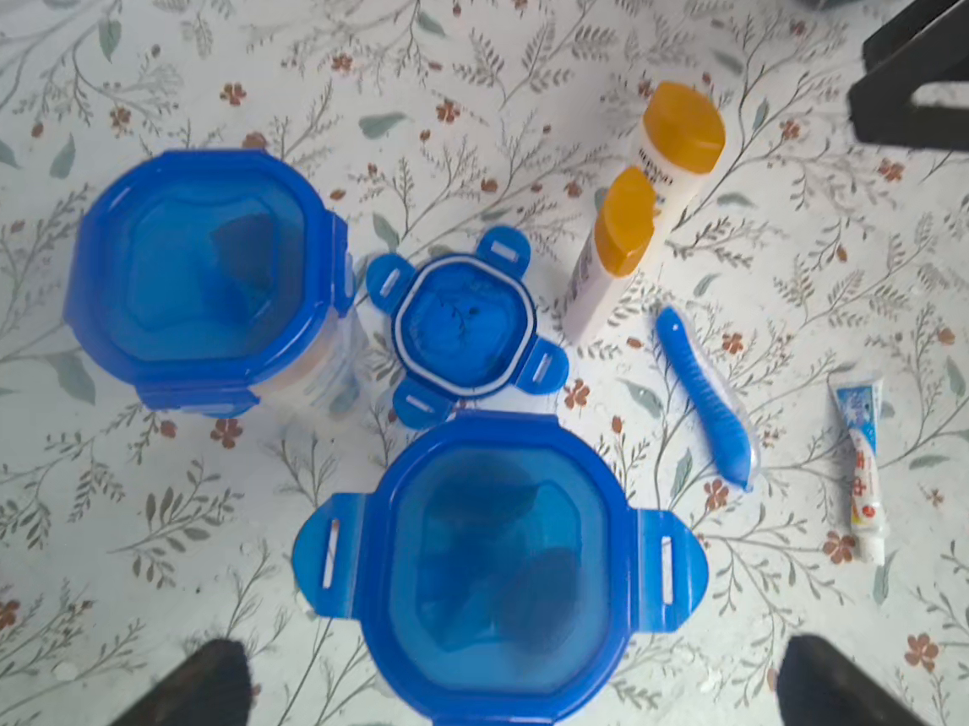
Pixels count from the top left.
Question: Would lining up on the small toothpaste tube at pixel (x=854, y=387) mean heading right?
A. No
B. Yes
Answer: B. Yes

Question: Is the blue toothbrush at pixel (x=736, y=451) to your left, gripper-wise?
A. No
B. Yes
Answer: A. No

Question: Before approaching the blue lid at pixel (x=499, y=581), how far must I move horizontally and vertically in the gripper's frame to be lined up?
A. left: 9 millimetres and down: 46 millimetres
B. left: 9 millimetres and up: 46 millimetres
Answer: A. left: 9 millimetres and down: 46 millimetres

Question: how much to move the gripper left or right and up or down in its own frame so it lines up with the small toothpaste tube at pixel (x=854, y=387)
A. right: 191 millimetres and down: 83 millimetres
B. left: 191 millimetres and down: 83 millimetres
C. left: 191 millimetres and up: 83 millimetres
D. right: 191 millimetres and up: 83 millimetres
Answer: A. right: 191 millimetres and down: 83 millimetres

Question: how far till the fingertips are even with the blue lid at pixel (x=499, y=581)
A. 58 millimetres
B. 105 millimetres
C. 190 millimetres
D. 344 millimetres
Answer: A. 58 millimetres

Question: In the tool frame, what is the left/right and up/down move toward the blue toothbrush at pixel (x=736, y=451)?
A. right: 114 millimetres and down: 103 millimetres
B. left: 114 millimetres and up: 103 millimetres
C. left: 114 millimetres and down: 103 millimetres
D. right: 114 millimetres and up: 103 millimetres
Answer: A. right: 114 millimetres and down: 103 millimetres

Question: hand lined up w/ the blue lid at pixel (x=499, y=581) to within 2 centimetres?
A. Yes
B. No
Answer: B. No

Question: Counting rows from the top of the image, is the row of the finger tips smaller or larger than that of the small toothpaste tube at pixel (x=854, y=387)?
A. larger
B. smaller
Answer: A. larger

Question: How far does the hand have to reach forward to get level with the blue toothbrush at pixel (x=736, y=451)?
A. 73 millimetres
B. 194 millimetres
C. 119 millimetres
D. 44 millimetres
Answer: B. 194 millimetres

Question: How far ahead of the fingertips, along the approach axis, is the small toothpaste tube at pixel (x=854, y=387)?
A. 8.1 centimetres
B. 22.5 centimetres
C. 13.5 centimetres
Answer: B. 22.5 centimetres

